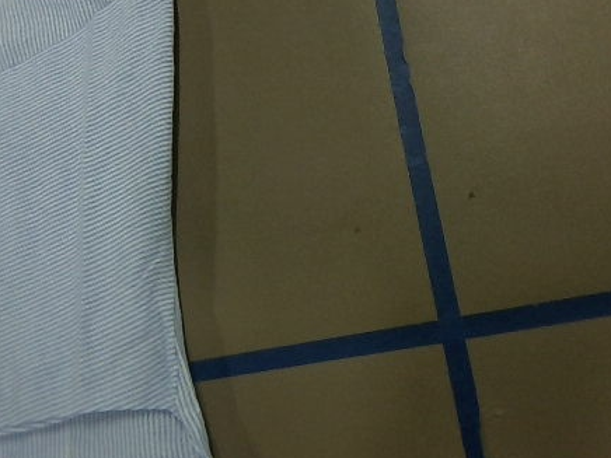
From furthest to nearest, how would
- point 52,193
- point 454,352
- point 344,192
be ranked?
point 52,193, point 344,192, point 454,352

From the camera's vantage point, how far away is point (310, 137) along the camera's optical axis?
0.319m

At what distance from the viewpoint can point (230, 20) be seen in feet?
1.110

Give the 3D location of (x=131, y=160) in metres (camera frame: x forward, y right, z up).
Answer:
(0.328, -0.089, 0.035)

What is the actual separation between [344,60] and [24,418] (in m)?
0.239

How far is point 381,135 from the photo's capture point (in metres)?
0.310

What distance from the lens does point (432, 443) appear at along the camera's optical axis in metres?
0.288

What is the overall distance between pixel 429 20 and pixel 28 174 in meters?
0.227

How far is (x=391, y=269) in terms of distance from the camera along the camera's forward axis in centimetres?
30.1

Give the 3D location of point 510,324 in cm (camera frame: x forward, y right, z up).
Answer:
(28.6, 8.9, -4.1)

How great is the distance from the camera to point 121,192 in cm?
32.8

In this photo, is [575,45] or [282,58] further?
[282,58]

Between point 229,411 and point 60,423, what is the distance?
0.284 ft

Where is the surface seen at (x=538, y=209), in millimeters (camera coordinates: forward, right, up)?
(289, 104, 9)

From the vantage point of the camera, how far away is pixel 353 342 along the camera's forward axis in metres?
0.302

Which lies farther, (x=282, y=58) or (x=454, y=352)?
(x=282, y=58)

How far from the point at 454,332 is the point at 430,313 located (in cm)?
1.3

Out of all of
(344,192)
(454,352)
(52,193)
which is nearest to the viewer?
(454,352)

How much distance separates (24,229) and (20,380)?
0.078 meters

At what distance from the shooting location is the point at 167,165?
1.064 ft

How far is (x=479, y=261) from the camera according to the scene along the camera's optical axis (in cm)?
29.2

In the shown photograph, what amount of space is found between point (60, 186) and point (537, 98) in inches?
9.66

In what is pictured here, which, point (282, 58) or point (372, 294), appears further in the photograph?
point (282, 58)
